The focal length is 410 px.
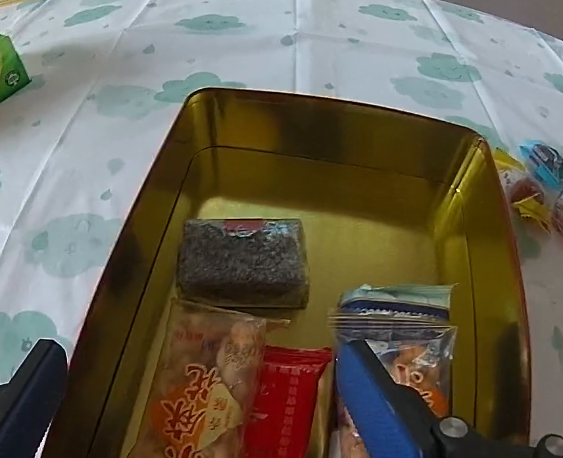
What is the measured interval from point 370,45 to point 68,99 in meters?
0.277

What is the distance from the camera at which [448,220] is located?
237mm

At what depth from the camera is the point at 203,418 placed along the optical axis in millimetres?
132

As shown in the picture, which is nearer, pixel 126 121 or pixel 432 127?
pixel 432 127

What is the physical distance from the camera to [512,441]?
0.413ft

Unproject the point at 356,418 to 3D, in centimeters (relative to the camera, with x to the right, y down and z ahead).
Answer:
(2.1, 4.8, 9.6)

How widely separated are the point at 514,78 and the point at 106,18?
0.444m

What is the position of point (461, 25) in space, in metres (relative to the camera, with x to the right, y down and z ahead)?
(0.227, -0.239, 0.410)

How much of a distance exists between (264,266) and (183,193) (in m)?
0.076

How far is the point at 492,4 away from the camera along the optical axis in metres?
0.965

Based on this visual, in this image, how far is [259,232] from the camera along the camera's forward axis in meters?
0.188

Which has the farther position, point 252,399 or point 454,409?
point 454,409

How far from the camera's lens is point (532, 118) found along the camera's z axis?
12.32 inches

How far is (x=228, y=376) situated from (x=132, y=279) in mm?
65

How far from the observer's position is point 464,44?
37.9cm

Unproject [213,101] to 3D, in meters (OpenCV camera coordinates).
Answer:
(-0.037, -0.072, 0.219)

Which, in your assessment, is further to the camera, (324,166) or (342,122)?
(324,166)

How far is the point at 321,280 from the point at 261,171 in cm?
8.0

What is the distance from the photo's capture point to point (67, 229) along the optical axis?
0.215m

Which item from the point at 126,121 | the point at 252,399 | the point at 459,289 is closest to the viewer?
the point at 252,399

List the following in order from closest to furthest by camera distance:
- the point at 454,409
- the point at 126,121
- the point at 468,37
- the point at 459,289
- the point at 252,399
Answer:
the point at 252,399 < the point at 454,409 < the point at 459,289 < the point at 126,121 < the point at 468,37

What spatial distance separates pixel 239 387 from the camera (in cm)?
14.0

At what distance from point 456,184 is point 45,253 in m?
0.254
